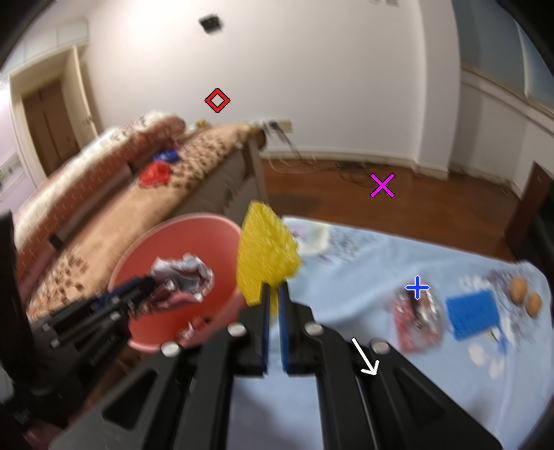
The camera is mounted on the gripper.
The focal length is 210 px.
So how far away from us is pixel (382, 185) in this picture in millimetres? about 1265 mm
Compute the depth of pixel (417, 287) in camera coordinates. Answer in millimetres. about 191 mm
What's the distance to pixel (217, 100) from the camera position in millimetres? about 1477 mm
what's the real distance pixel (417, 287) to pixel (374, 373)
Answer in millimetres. about 184 mm
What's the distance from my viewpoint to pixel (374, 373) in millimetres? about 54 mm
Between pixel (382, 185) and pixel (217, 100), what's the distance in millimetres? about 1440 mm
